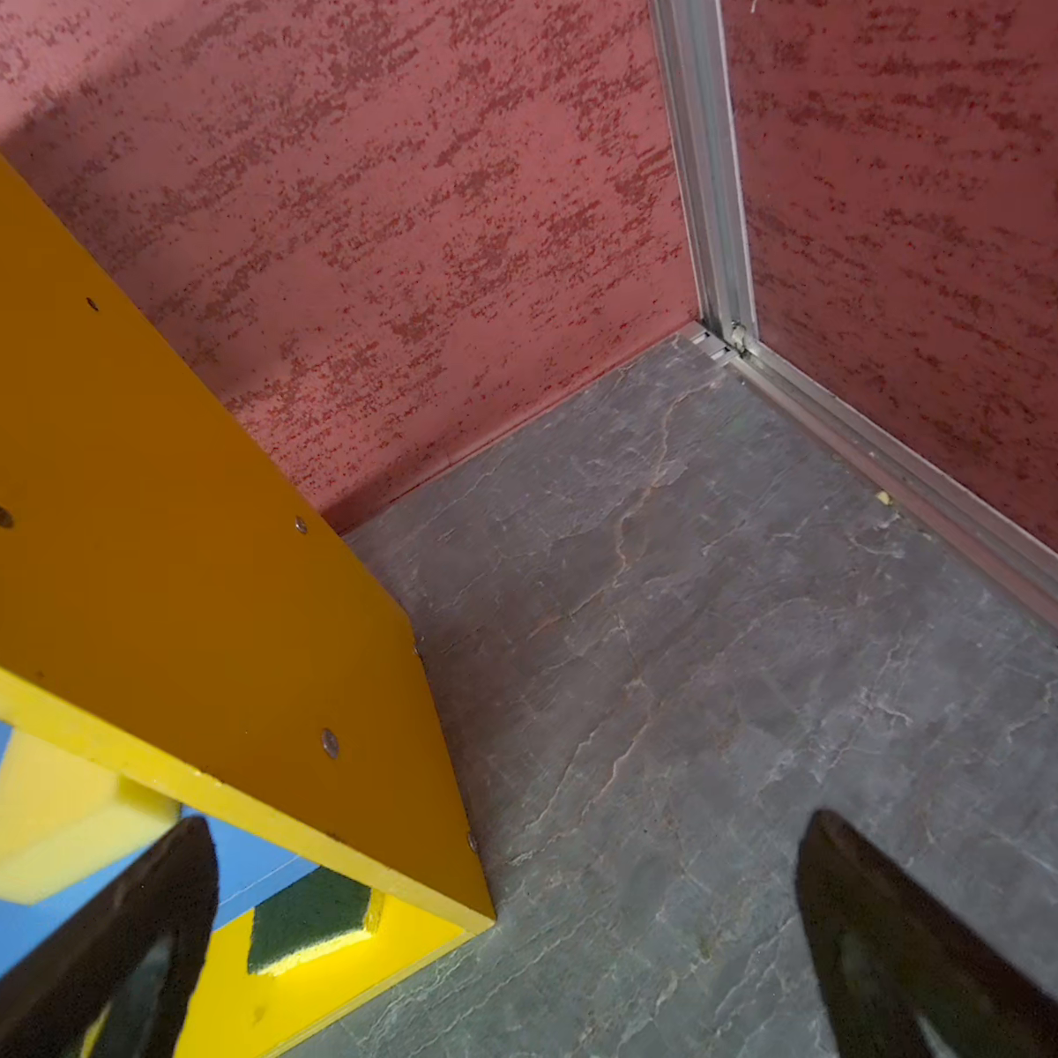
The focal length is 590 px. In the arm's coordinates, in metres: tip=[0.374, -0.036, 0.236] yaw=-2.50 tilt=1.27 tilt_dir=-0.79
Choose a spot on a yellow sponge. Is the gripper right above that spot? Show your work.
Yellow sponge: at (69, 817)
Going straight down, the gripper lands at: (725, 1036)
Error right in the image ≈ -0.182 m
Error up in the image ≈ 0.044 m
Image right, in the arm's axes = (cos(yaw), sin(yaw)) = (cos(-2.50), sin(-2.50)) = (-0.801, -0.598)
Image up, in the arm's axes = (-sin(yaw), cos(yaw)) = (0.598, -0.801)
Move = error right × image right + error up × image up = -0.182 × (-0.801, -0.598) + 0.044 × (0.598, -0.801) = (0.172, 0.074) m
Target = tip + move = (0.374, -0.036) + (0.172, 0.074) = (0.546, 0.038) m
Length of the move = √(0.172² + 0.074²) = 0.187 m
Lined up (within 0.02 m)? 0.187 ≥ 0.02, so no
